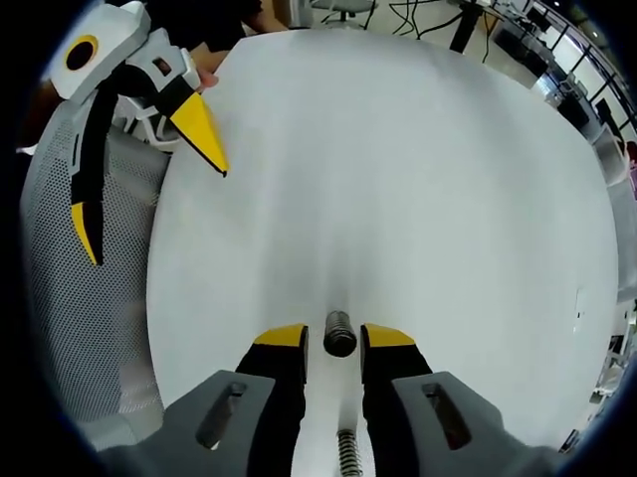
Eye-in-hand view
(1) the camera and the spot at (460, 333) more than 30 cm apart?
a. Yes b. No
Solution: b.
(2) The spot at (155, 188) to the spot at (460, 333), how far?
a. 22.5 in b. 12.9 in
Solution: b.
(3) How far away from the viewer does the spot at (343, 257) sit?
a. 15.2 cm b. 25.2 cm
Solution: a.
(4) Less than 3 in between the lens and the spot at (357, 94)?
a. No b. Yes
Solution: a.
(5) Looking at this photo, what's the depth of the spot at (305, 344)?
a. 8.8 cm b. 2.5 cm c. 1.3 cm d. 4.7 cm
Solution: a.
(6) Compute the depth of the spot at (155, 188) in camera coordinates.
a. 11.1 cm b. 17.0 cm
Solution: b.
